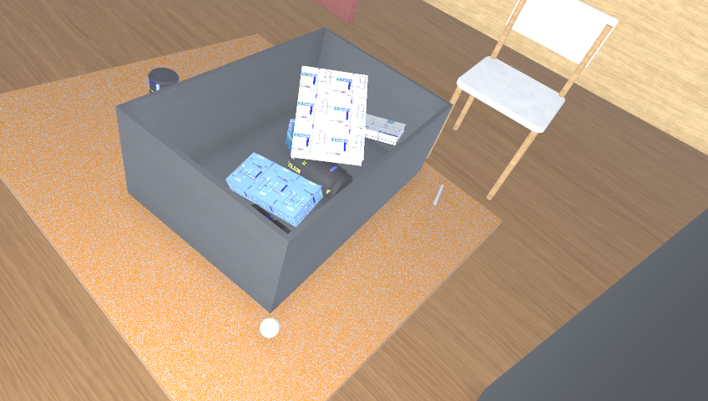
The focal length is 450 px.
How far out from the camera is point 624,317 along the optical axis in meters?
0.814

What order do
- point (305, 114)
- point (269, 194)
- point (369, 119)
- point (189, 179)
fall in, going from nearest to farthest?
1. point (189, 179)
2. point (269, 194)
3. point (305, 114)
4. point (369, 119)

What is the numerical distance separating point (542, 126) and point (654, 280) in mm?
1207

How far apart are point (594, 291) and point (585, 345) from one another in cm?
124.5

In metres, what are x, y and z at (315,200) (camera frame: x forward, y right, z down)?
(0.893, -0.077, -0.001)

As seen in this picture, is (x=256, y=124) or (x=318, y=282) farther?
(x=256, y=124)

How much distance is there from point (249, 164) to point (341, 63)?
16.66 inches

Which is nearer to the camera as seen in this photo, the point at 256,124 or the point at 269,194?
the point at 269,194

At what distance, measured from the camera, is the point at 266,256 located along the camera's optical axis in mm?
733

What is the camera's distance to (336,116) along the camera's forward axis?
102.6 centimetres

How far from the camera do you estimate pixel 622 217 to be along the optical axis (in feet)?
7.910

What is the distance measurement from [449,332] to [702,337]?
3.840 feet

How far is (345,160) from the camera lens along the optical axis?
1005mm

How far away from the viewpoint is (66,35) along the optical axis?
223.6 centimetres

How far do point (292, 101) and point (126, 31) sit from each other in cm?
167.6

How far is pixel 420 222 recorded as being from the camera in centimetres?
109.1

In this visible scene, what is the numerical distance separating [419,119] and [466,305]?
905 millimetres

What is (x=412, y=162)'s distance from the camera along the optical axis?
1.084m

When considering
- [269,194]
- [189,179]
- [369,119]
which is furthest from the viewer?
[369,119]

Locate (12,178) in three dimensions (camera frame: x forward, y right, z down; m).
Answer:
(0.881, -0.673, -0.044)

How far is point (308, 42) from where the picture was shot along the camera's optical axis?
3.720ft

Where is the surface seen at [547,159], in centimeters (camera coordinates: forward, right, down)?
(261.3, 112.8, -24.1)
